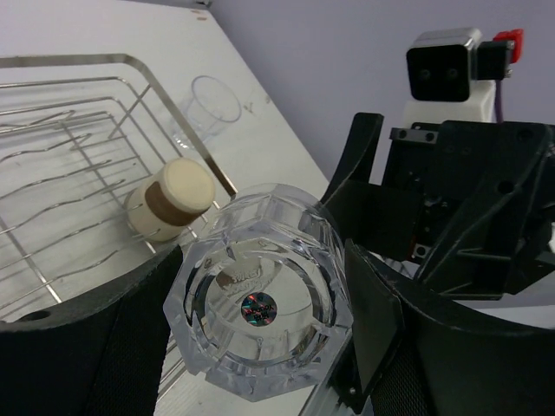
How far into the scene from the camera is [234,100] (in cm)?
52.7

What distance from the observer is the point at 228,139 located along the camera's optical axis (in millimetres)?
604

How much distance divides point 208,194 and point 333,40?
1.691ft

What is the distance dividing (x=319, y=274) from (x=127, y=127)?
0.442 m

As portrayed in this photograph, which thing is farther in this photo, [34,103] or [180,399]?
[34,103]

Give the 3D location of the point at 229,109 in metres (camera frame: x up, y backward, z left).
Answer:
(0.155, -0.518, 0.082)

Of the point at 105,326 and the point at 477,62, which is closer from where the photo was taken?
the point at 105,326

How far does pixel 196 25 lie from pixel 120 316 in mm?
761

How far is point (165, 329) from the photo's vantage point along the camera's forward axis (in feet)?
0.385

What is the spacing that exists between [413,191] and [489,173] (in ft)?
0.181

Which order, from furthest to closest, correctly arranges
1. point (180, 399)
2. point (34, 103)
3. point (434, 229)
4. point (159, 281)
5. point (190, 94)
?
point (190, 94)
point (34, 103)
point (180, 399)
point (434, 229)
point (159, 281)

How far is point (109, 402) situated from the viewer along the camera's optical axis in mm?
79

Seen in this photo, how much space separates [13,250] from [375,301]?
0.362m

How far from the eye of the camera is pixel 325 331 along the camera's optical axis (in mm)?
119

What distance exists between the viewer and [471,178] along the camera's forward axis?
0.675ft

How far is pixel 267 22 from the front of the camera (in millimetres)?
767

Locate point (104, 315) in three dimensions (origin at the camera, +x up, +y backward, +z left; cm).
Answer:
(-2.4, -7.7, 4.1)

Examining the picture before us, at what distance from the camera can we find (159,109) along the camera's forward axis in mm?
523

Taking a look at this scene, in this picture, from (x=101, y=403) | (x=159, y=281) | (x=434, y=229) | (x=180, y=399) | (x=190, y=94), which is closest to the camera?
(x=101, y=403)

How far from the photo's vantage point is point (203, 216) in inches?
18.97

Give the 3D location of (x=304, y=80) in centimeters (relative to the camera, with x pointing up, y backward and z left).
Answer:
(29.9, -77.1, -5.0)

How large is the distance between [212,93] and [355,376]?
0.483m

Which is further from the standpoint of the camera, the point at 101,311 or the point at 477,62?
the point at 477,62
